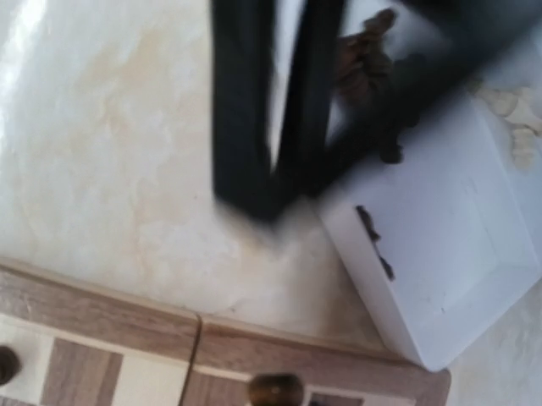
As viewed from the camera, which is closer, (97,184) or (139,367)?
(139,367)

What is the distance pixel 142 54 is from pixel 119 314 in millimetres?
123

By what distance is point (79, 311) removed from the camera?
16.4cm

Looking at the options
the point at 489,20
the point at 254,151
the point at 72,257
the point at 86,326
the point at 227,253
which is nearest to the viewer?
the point at 489,20

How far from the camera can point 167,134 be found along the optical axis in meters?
0.204

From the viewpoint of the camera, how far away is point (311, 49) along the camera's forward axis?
0.102 meters

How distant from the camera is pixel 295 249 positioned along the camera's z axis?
0.726 feet

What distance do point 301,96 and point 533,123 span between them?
224 millimetres

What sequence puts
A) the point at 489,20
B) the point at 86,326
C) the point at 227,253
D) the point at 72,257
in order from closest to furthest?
the point at 489,20, the point at 86,326, the point at 72,257, the point at 227,253

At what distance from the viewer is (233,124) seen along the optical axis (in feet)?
0.251

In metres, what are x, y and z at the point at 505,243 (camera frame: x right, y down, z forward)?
(0.150, 0.025, 0.251)

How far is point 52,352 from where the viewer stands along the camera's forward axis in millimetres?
160

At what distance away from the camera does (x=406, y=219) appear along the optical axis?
0.240 metres

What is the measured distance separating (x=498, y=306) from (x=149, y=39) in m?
0.235

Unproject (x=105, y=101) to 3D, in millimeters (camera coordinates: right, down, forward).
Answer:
(-77, -49, 195)

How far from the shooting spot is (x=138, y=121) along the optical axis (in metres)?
0.200

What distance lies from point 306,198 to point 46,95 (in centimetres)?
16.5

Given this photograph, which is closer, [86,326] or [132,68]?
[86,326]

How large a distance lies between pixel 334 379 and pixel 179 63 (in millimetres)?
172

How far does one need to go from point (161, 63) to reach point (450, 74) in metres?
0.176

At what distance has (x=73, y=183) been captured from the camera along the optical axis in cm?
19.0

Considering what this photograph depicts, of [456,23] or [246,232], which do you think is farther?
[246,232]

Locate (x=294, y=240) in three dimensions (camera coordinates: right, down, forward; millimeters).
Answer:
(14, 19, 221)
